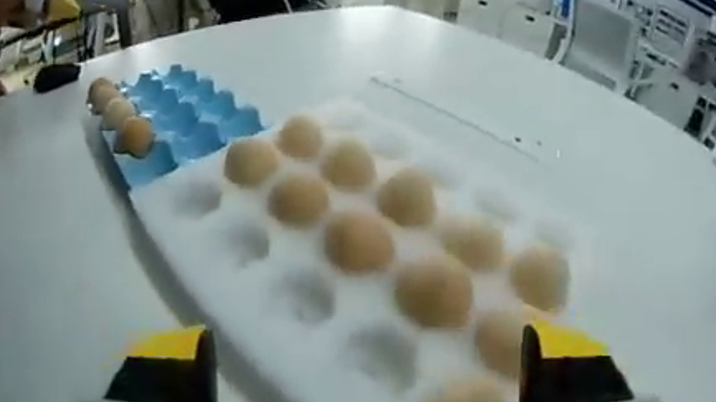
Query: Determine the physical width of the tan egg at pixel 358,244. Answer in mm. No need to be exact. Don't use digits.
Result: thirty-nine millimetres
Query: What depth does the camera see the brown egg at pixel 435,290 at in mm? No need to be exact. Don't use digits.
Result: one hundred sixty-nine millimetres
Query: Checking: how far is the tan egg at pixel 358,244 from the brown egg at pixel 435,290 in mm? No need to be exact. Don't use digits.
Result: fifty-one millimetres
